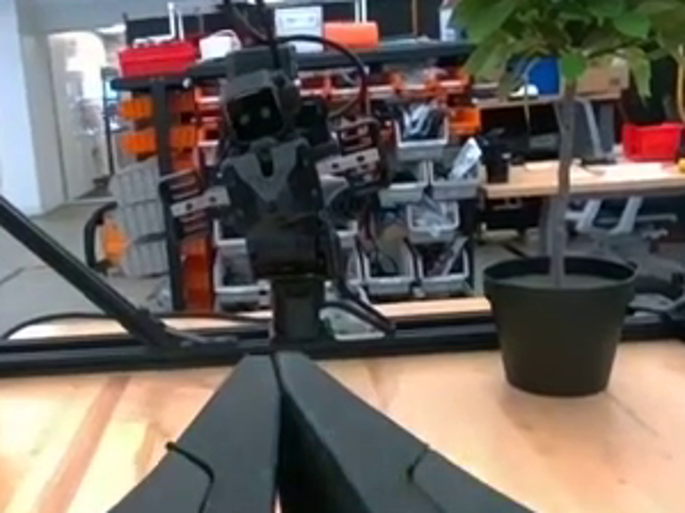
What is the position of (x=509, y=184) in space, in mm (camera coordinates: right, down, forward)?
(484, -216, 2360)

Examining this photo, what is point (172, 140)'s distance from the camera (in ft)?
7.983

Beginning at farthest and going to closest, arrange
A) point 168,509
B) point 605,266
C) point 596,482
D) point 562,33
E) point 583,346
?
point 605,266 → point 583,346 → point 562,33 → point 596,482 → point 168,509

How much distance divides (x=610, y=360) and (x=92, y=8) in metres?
4.789

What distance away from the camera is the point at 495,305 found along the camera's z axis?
669 millimetres

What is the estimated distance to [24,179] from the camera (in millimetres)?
4661

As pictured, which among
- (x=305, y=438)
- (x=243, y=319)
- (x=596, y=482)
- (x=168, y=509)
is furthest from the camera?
(x=243, y=319)

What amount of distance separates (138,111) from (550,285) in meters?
2.109

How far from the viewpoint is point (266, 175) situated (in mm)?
573

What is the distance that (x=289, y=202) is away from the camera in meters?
0.571

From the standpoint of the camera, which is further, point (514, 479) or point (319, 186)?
point (319, 186)

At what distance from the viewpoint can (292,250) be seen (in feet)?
2.313

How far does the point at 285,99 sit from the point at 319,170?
65 millimetres

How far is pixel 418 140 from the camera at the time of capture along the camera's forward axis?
2.201 meters

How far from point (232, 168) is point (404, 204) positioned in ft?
5.524

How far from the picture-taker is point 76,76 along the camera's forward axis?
4.738 metres

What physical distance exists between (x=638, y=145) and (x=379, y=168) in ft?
7.190

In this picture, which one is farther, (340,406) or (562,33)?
(562,33)

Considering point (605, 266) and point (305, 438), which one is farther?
point (605, 266)

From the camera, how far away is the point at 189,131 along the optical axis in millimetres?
2452

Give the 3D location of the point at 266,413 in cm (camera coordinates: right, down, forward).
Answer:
(-0.9, 1.8, 8.3)

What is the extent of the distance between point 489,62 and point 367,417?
21.91 inches

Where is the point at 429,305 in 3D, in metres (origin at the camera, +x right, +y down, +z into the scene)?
(0.092, 0.055, 0.863)
